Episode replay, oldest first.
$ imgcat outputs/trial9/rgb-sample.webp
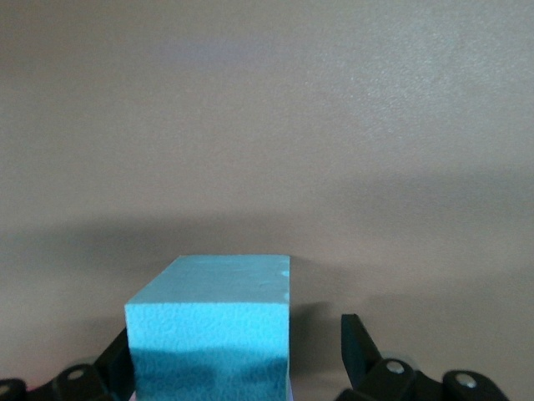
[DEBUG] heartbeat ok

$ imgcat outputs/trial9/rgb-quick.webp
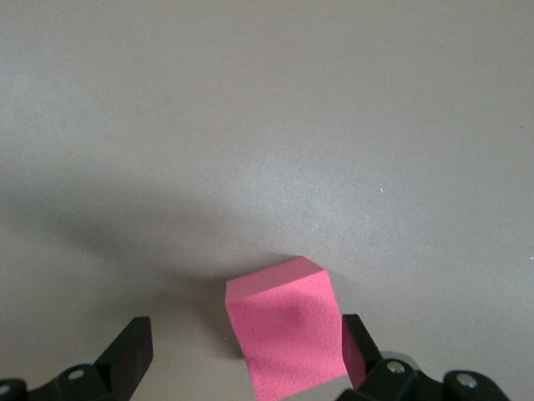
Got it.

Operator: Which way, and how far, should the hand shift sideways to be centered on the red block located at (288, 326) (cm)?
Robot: right 2.2
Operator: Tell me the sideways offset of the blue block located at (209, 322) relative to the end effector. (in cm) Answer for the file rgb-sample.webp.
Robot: left 1.0
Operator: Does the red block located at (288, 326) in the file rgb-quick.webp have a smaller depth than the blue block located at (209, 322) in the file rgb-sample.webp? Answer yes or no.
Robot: No
